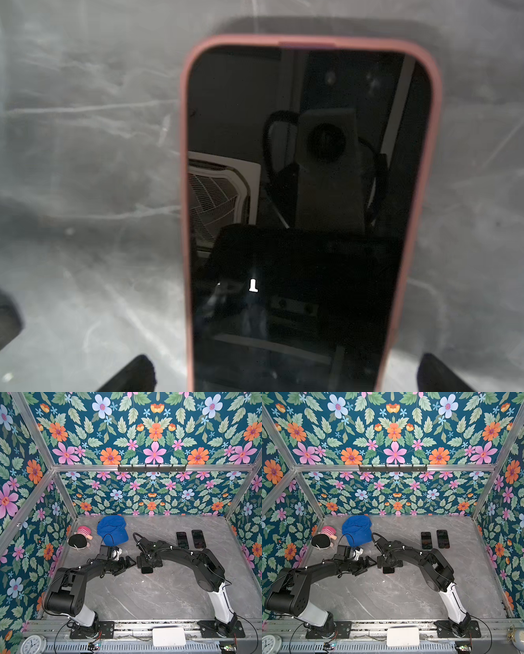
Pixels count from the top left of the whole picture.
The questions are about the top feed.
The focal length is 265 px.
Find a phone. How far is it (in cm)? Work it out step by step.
Location: (300, 233)
Opposite edges: (183, 246), (412, 249)
Apparent size = sqrt((412 - 183)^2 + (249 - 246)^2) = 229 px
Actual size: about 8.1 cm
Distance = focal length * actual size / apparent size = 265 * 8.1 / 229 = 9.4 cm
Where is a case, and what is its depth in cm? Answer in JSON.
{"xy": [431, 160], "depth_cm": 8.3}
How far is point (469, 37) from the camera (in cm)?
7.5
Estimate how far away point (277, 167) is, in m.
0.09
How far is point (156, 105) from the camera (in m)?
0.09
